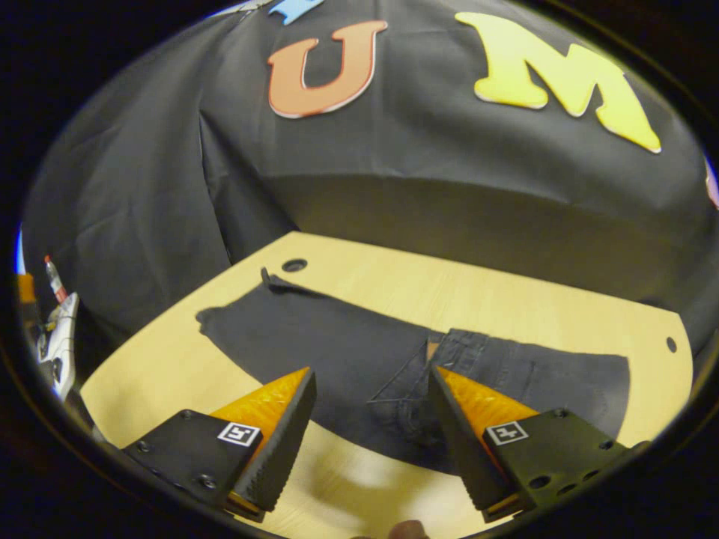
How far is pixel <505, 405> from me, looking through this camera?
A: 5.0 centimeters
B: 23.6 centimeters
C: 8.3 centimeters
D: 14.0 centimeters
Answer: C
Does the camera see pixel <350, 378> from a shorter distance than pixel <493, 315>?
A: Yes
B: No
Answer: A
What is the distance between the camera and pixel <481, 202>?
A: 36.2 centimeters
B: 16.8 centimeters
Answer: A
